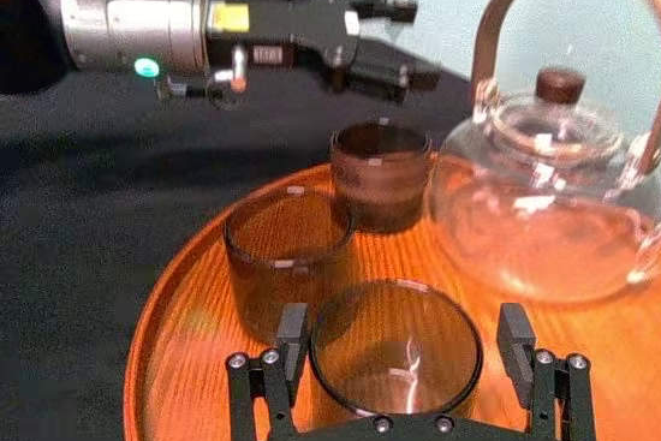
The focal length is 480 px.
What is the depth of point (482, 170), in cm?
27.4
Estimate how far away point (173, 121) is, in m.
0.503
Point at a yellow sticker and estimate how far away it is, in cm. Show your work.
Location: (231, 17)
Endpoints: (213, 18), (248, 18)
Size in the image = 248 − 213 = 35 px
True size ≈ 2.1 cm
Depth = focal length × true size / size in the image = 480 × 2.1 / 35 = 28.8 cm
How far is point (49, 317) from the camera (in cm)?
26.4
